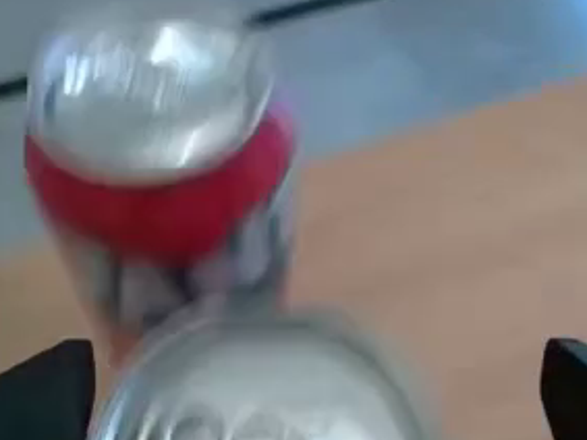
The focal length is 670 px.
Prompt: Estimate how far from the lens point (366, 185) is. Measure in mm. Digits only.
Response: 290

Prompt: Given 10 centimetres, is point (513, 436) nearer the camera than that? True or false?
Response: False

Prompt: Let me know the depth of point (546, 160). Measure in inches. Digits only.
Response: 11.8

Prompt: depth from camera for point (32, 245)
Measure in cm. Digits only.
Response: 27.3

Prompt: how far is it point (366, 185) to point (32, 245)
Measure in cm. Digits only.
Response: 14.3

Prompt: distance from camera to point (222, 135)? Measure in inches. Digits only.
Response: 5.6

